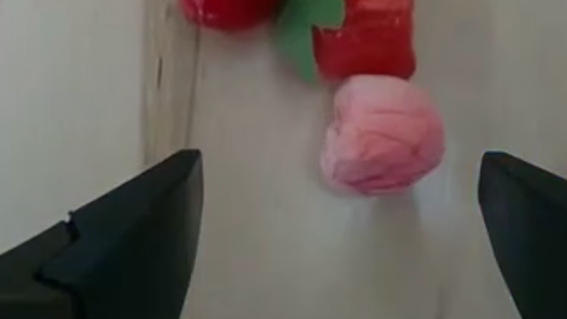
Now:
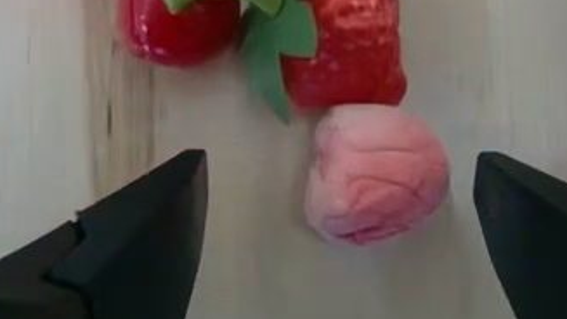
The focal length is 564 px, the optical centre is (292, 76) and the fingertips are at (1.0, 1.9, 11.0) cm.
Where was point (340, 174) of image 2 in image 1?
[353, 130]
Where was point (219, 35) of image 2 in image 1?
[260, 8]
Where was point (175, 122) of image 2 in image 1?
[215, 80]
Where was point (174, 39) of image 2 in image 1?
[224, 6]
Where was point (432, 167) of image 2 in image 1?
[431, 130]
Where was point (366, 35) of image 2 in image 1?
[385, 16]
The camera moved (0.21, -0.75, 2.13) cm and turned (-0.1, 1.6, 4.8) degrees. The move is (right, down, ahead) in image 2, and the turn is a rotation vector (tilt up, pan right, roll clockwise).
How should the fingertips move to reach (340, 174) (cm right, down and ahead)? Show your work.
Same point in image 1: (353, 130)
Lens distortion: small
Without the rotation = (353, 130) rotated by (0.1, -1.6, -4.8) degrees = (341, 124)
Shift in y = 124 - 174 = -50 px
Pixels from centre = 124 - 76 = 48 px
Depth = (focal length * move down - pixels from centre * move ahead) / shift = (564 * (-0.75) - 48 * 2.13) / (-50) = (-423 - 102.24) / (-50) = -525.24 / (-50) = 10.5 cm
Right of the camera = (x - centre x) * depth / focal length = (340 - 292) * 10.5 / 564 = 0.9 cm
Down from the camera = (y - centre y) * depth / focal length = (174 - 76) * 10.5 / 564 = 1.8 cm
Offset = (right, down, depth) - fingertips = (0.9, 1.8, 10.5) - (1.0, 1.9, 11.0) = (-0.1, -0.1, -0.5) cm
Would closing now pinch that exact spot? yes
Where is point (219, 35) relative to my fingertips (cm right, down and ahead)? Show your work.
Same point in image 1: (260, 8)
Lens distortion: small
Without the rotation = (260, 8) rotated by (0.1, -1.6, -4.8) degrees = (239, 10)
Shift in y = 10 - 35 = -25 px
Pixels from centre = 10 - 76 = -66 px
Depth = (focal length * move down - pixels from centre * move ahead) / shift = (564 * (-0.75) - (-66) * 2.13) / (-25) = (-423 - (-140.58)) / (-25) = -282.42 / (-25) = 11.3 cm
Right of the camera = (x - centre x) * depth / focal length = (219 - 292) * 11.3 / 564 = -1.5 cm
Down from the camera = (y - centre y) * depth / focal length = (35 - 76) * 11.3 / 564 = -0.8 cm
Offset = (right, down, depth) - fingertips = (-1.5, -0.8, 11.3) - (1.0, 1.9, 11.0) = (-2.5, -2.7, 0.3) cm
Would closing now pinch that exact spot? no
